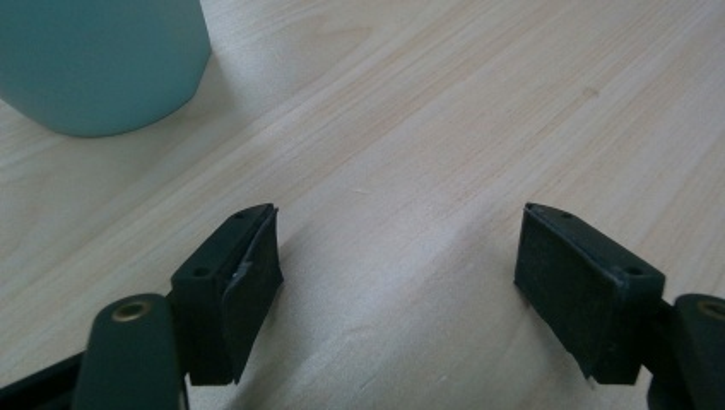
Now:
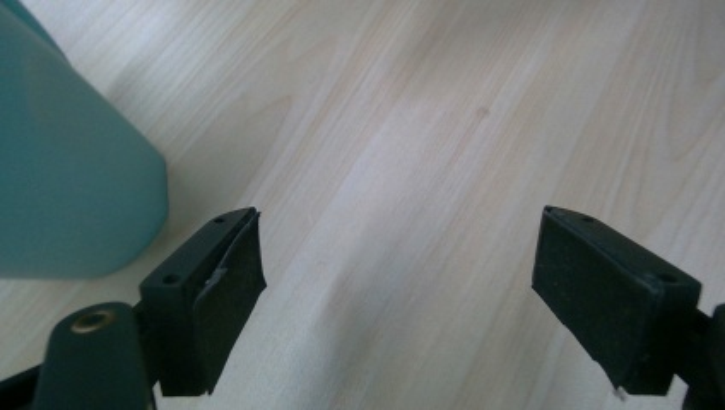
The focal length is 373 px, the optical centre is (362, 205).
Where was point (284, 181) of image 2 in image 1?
[339, 100]
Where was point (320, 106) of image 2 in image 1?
[402, 43]
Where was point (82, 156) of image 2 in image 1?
out of view
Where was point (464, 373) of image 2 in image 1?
[525, 386]
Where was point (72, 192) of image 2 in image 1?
out of view
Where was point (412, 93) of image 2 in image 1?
[510, 56]
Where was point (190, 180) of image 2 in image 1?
[232, 73]
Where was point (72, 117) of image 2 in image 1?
out of view
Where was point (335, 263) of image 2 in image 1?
[376, 198]
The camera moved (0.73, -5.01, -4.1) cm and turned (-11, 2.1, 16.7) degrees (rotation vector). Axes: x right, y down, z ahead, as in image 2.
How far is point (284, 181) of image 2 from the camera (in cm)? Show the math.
In image 1: (339, 100)
Lens distortion: small
Without the rotation = (339, 100) rotated by (11, -2.1, -16.7) degrees = (281, 32)
Parallax in y = 32 - 181 = -149 px
Pixels from centre = 32 - 205 = -173 px
Depth = (focal length · move down - pixels from centre · move ahead) / parallax = (373 · (-5.01) - (-173) · (-4.1)) / (-149) = (-1868.73 - 709.3) / (-149) = -2578.03 / (-149) = 17.3 cm
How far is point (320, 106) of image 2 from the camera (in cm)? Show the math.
In image 1: (402, 43)
Lens distortion: small
Without the rotation = (402, 43) rotated by (11, -2.1, -16.7) degrees = (327, -53)
Parallax in y = -53 - 106 = -159 px
Pixels from centre = -53 - 205 = -258 px
Depth = (focal length · move down - pixels from centre · move ahead) / parallax = (373 · (-5.01) - (-258) · (-4.1)) / (-159) = (-1868.73 - 1057.8) / (-159) = -2926.53 / (-159) = 18.4 cm
